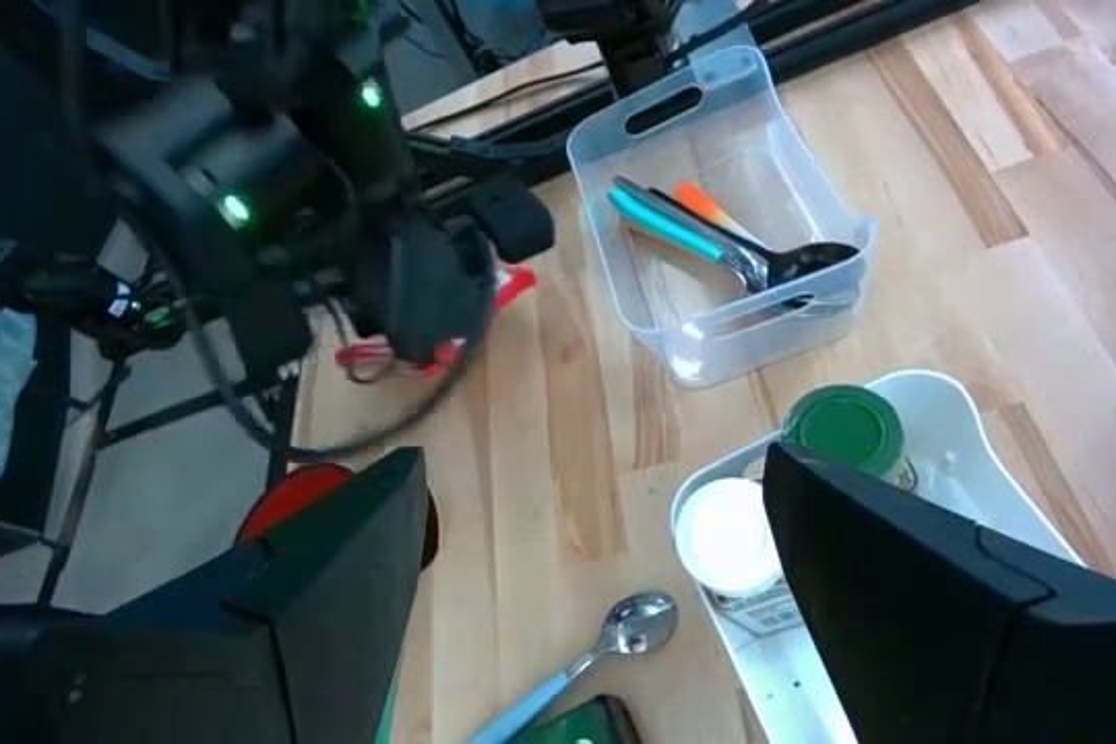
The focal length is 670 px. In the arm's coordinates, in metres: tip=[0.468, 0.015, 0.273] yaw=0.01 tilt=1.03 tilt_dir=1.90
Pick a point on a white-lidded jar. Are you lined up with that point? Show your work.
White-lidded jar: pixel (722, 530)
Where the gripper would land if lowered straight down: (842, 701)
Error right in the picture ≈ -0.019 m
Error up in the picture ≈ 0.048 m
Picture right, in the arm's axes = (cos(yaw), sin(yaw)) = (cos(0.01), sin(0.01)) = (1.000, 0.010)
Picture up, in the arm's axes = (-sin(yaw), cos(yaw)) = (-0.010, 1.000)
Move = error right · picture right + error up · picture up = -0.019 · (1.000, 0.010) + 0.048 · (-0.010, 1.000) = (-0.019, 0.048) m
New position = tip + move = (0.468, 0.015) + (-0.019, 0.048) = (0.449, 0.063) m
Distance to move = √((-0.019)² + 0.048²) = 0.052 m
Lined up (within 0.02 m)? 0.052 ≥ 0.02, so no
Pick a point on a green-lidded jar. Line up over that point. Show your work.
Green-lidded jar: pixel (842, 424)
Where the gripper would land if lowered straight down: (842, 701)
Error right in the picture ≈ 0.034 m
Error up in the picture ≈ 0.083 m
Picture right, in the arm's axes = (cos(yaw), sin(yaw)) = (cos(0.01), sin(0.01)) = (1.000, 0.010)
Picture up, in the arm's axes = (-sin(yaw), cos(yaw)) = (-0.010, 1.000)
Move = error right · picture right + error up · picture up = 0.034 · (1.000, 0.010) + 0.083 · (-0.010, 1.000) = (0.033, 0.083) m
New position = tip + move = (0.468, 0.015) + (0.033, 0.083) = (0.501, 0.098) m
Distance to move = √(0.033² + 0.083²) = 0.089 m
Lined up already (within 0.02 m)? 0.089 ≥ 0.02, so no
